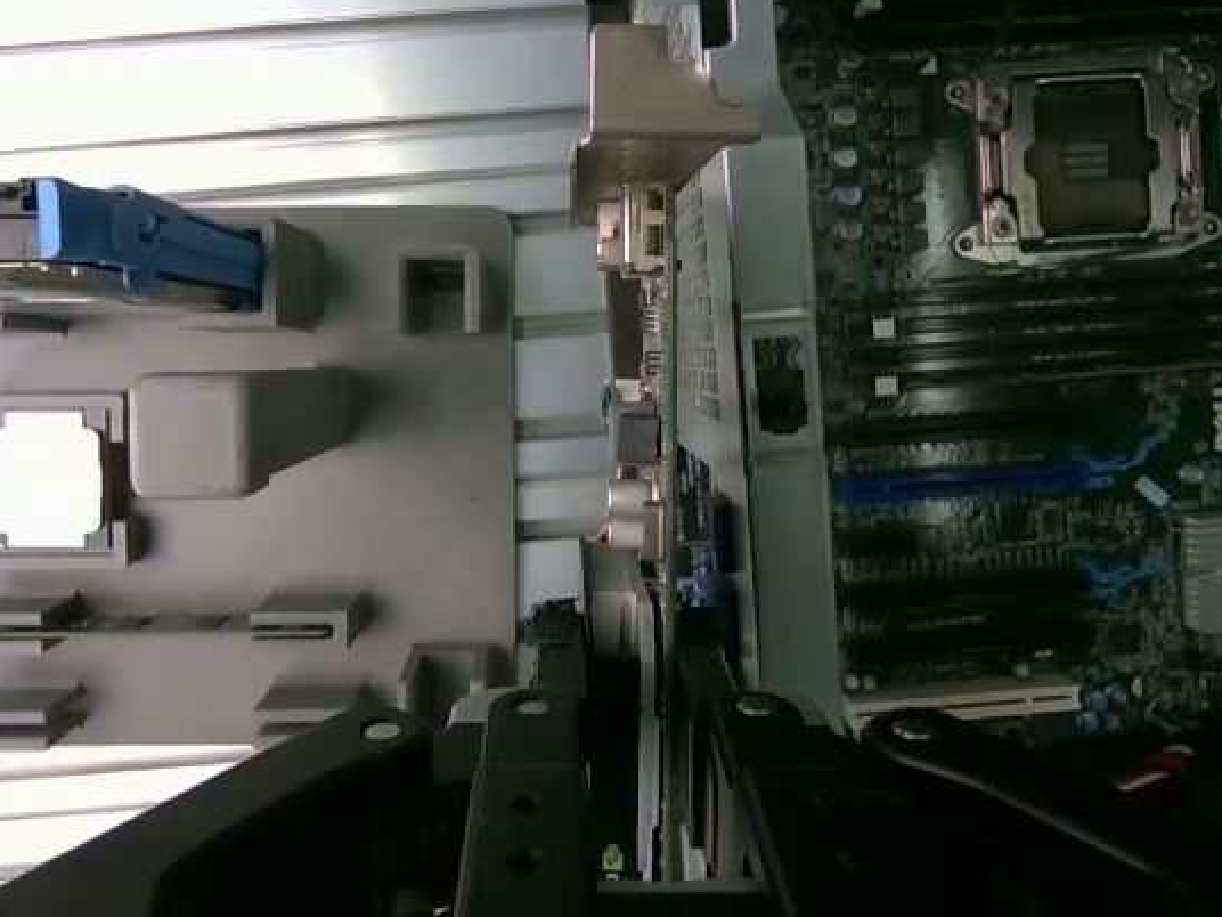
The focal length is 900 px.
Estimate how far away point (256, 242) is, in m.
0.302
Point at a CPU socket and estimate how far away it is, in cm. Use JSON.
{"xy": [1088, 147], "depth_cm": 32.9}
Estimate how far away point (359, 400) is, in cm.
34.5
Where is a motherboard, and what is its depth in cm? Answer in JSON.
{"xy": [1052, 117], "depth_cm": 32.9}
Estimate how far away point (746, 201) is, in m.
0.181
